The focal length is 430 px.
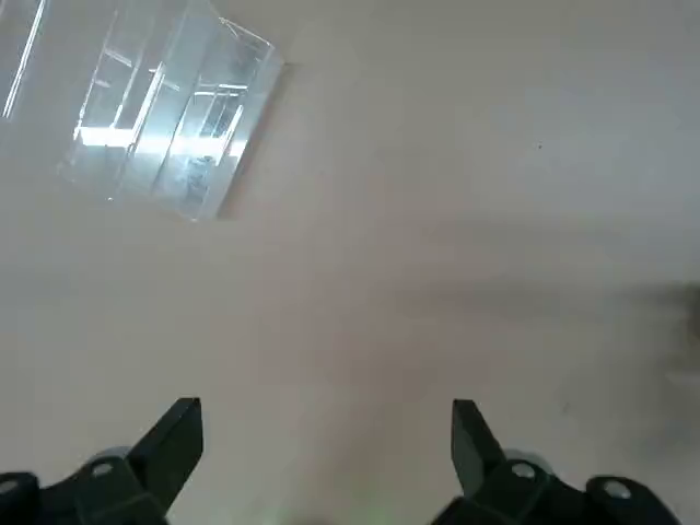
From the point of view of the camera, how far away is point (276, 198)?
0.599m

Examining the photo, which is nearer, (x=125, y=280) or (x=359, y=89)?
(x=359, y=89)

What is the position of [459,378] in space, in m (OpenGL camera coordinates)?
(0.164, -0.168, -0.643)

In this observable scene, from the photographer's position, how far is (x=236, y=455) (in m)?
0.677

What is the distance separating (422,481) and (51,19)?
2.787 feet

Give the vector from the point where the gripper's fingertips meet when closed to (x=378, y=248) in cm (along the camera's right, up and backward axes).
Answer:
(4.7, 7.9, -45.3)

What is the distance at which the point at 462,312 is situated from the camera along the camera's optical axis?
624 millimetres

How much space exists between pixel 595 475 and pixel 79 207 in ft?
2.904

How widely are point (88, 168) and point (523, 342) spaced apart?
67.6cm

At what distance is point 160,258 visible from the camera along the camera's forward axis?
24.41 inches

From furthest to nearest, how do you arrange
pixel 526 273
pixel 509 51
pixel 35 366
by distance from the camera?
pixel 35 366 → pixel 526 273 → pixel 509 51

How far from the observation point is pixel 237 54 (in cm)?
56.0

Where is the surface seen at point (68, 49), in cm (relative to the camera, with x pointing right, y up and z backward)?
(-37.8, 29.2, -56.1)

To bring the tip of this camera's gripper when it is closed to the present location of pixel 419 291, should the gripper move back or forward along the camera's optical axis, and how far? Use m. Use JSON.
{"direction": "forward", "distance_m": 0.464}

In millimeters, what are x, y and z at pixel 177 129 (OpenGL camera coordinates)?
(-239, 191, -580)

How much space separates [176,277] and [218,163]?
178mm

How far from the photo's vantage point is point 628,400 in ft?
2.109

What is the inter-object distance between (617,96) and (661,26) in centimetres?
9.5

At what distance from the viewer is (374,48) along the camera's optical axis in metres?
0.559

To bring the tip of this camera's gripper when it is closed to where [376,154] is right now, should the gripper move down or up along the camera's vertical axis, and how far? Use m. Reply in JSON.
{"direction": "up", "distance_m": 0.208}

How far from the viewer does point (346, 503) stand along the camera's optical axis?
2.258ft

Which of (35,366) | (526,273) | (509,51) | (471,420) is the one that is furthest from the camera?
(35,366)

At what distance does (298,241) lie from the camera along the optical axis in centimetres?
61.0

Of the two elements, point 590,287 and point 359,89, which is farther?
point 590,287

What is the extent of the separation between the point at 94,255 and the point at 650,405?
86.7 cm

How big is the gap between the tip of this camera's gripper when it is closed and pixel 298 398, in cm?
52.7

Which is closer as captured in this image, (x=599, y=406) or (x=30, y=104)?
(x=30, y=104)
